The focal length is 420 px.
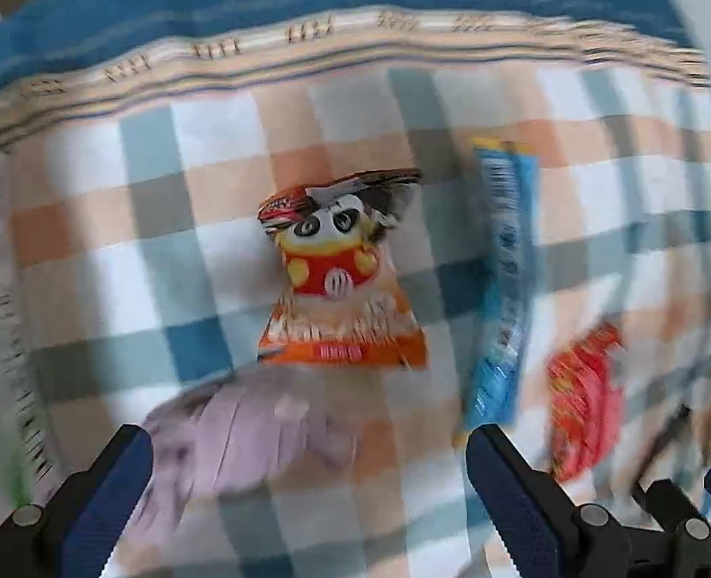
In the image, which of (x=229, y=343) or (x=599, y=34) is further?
(x=599, y=34)

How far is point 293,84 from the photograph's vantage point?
181 mm

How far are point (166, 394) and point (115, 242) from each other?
7.5cm

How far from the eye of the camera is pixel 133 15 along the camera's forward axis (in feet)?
0.53

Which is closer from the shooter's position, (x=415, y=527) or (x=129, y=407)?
(x=129, y=407)

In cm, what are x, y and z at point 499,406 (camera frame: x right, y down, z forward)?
(8.2, 6.4, 21.9)

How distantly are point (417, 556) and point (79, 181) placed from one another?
279mm

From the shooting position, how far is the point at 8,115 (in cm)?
15.1

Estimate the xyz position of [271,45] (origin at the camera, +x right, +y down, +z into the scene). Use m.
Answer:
(-0.037, -0.119, 0.177)

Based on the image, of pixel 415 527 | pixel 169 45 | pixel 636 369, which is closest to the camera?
pixel 169 45

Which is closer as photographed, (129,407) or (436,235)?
(129,407)

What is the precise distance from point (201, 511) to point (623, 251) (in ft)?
1.01

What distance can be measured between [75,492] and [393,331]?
0.16 m

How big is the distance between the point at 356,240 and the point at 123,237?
0.348ft

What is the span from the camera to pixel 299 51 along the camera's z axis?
18.0 cm

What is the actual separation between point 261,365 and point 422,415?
0.290 feet

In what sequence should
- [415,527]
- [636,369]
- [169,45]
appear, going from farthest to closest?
[636,369]
[415,527]
[169,45]

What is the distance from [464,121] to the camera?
0.21m

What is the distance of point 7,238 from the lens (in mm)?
155

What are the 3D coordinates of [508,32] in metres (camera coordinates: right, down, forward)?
(0.102, -0.162, 0.217)

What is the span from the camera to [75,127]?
159 millimetres

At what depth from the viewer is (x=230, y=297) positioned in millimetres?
180

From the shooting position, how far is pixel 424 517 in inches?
8.48
